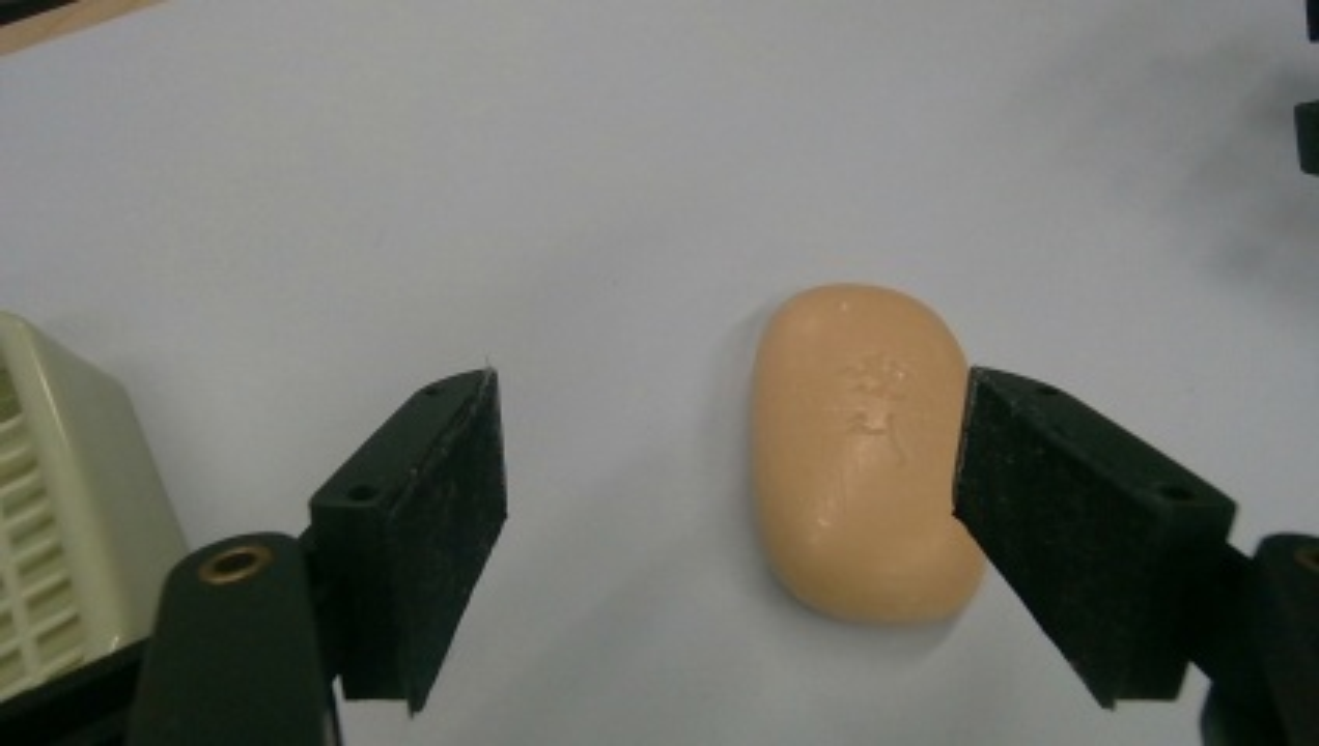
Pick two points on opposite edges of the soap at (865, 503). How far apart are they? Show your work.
Actual size: about 8.8 cm
Edges: (847, 283), (876, 623)
Size in the image = sqrt((876 - 847)^2 + (623 - 283)^2) = 341 px
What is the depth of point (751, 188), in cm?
23.7
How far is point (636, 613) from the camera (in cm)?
15.9
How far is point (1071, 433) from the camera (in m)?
0.079
